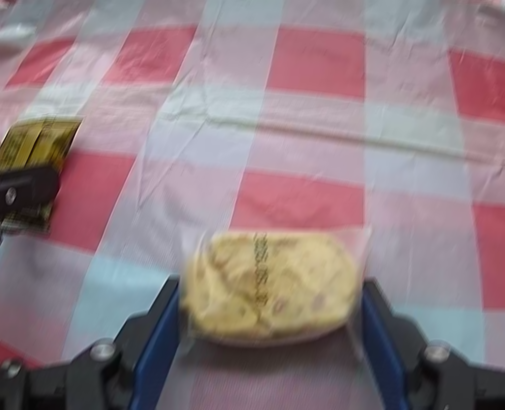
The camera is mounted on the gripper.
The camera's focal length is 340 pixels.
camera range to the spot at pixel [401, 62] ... 7 in
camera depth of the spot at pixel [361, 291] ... 4 in
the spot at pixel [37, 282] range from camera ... 5 in
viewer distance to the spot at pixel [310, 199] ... 6 in
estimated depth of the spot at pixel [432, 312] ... 5 in
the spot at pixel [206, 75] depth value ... 8 in
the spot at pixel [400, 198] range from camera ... 6 in
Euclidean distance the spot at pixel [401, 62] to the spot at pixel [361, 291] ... 6 in
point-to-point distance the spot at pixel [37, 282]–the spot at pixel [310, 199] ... 5 in
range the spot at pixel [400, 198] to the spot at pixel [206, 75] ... 5 in
